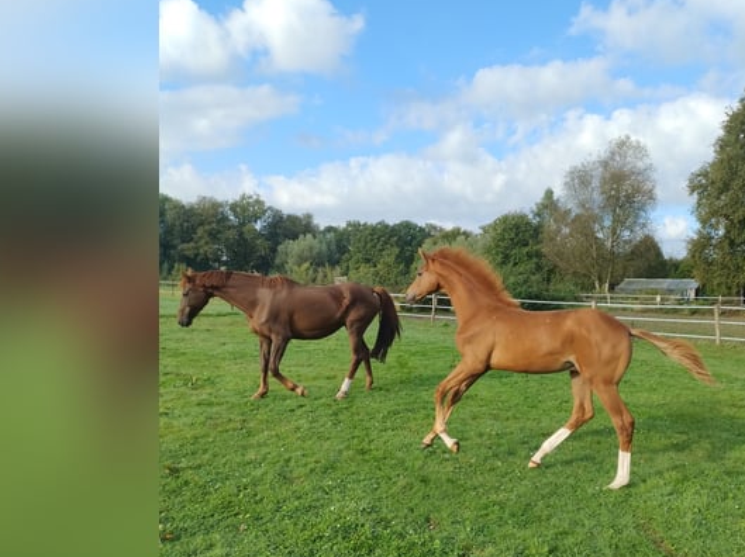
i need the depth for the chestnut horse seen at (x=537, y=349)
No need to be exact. 4.1 m or so.
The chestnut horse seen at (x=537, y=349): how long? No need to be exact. Probably 2.0 m.
